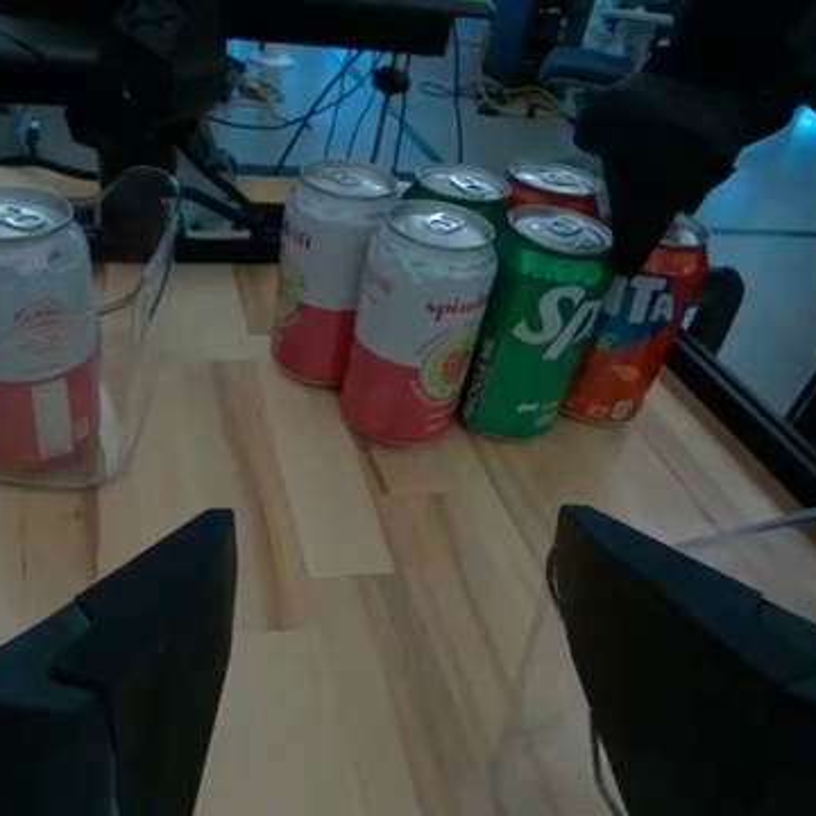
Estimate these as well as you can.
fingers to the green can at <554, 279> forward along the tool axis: 269 mm
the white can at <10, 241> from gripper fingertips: 242 mm
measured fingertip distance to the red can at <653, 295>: 344 mm
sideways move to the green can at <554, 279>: 109 mm to the right
